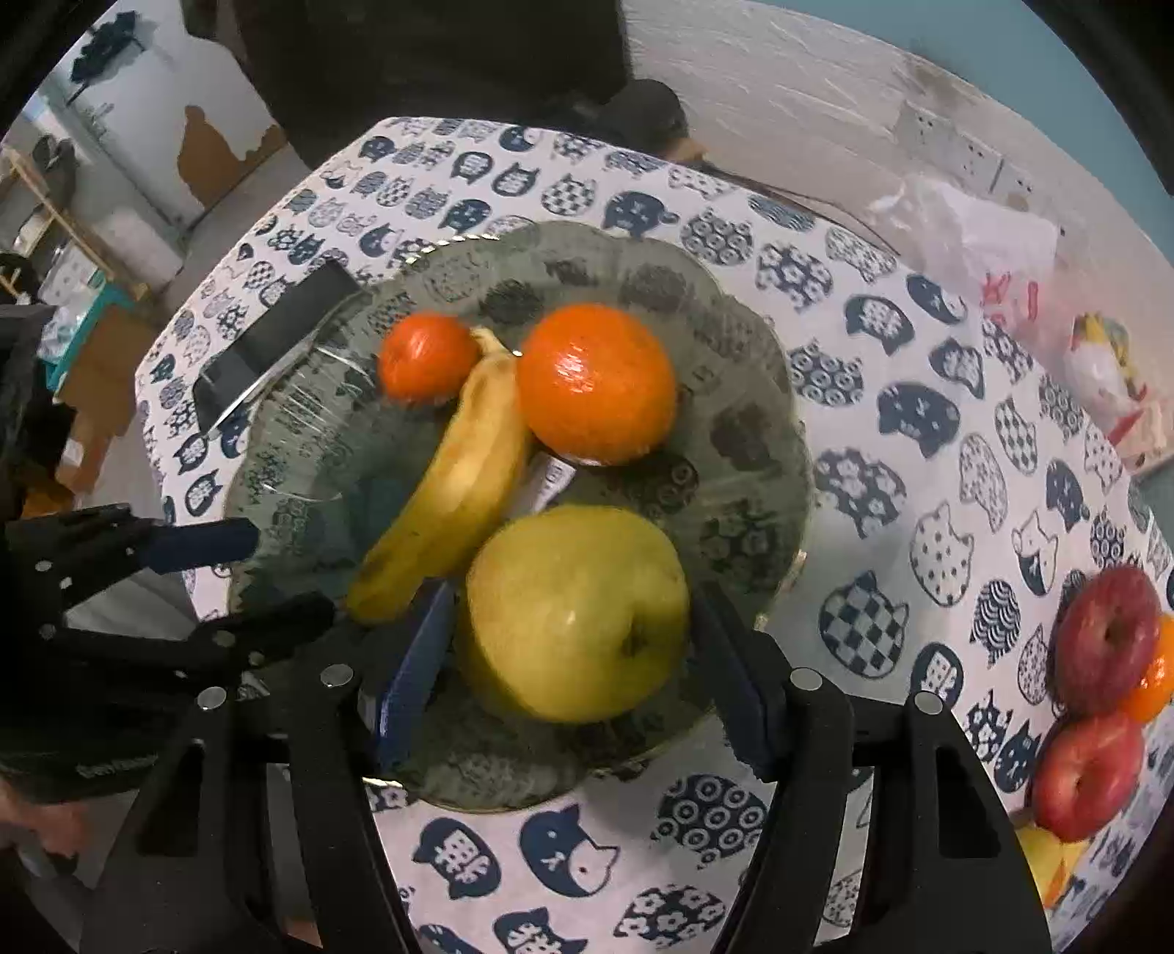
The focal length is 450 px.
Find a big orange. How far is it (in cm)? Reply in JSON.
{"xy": [596, 382], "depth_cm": 15.2}
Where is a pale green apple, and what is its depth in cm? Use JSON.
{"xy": [577, 594], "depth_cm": 9.8}
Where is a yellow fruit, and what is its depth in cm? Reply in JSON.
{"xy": [458, 501], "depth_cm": 16.6}
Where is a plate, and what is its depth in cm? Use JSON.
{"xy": [336, 459], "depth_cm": 22.8}
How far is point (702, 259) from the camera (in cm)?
21.9
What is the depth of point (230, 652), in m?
0.094
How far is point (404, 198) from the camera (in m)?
0.308
